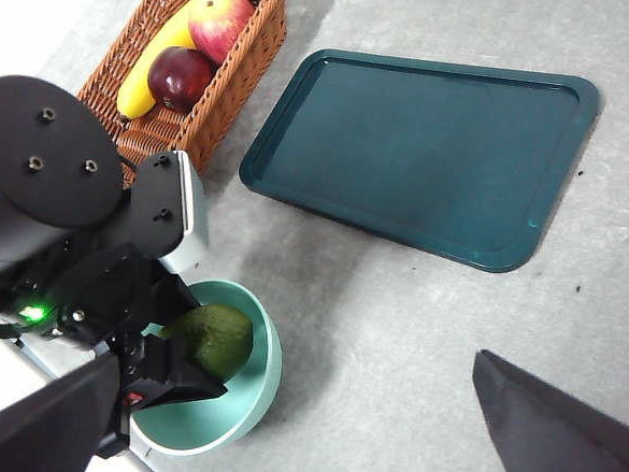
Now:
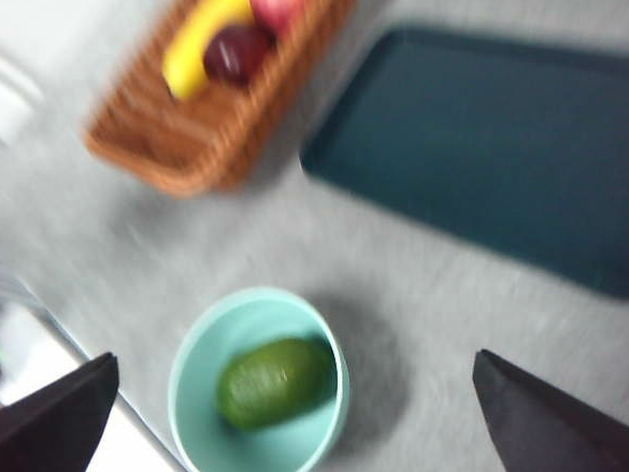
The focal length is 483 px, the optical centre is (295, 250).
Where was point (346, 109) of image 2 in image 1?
[278, 125]
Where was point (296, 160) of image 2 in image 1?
[235, 171]
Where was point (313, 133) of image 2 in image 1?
[250, 147]
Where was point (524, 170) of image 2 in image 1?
[422, 171]
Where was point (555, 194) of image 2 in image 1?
[446, 189]
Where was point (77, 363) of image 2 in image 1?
[34, 367]
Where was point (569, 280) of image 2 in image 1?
[457, 258]
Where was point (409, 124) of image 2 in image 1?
[331, 136]
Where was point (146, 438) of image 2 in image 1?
hidden
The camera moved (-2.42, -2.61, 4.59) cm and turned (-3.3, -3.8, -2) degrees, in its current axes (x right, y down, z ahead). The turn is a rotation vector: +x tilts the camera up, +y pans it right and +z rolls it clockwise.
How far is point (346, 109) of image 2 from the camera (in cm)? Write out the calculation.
In image 1: (278, 125)
Lens distortion: small
With the camera's turn undone = (278, 125) rotated by (3.3, 3.8, 2) degrees = (315, 95)
Parallax in x = 315 - 346 = -31 px
Pixels from centre = 315 - 295 = 20 px
Depth = (focal length * move right - pixels from centre * move ahead) / parallax = (483 * (-2.42) - 20 * 4.59) / (-31) = (-1168.86 - 91.8) / (-31) = -1260.66 / (-31) = 40.7 cm
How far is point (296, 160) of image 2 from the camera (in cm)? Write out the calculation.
In image 1: (235, 171)
Lens distortion: small
With the camera's turn undone = (235, 171) rotated by (3.3, 3.8, 2) degrees = (270, 141)
Parallax in x = 270 - 296 = -26 px
Pixels from centre = 270 - 295 = -25 px
Depth = (focal length * move right - pixels from centre * move ahead) / parallax = (483 * (-2.42) - (-25) * 4.59) / (-26) = (-1168.86 - (-114.75)) / (-26) = -1054.11 / (-26) = 40.5 cm
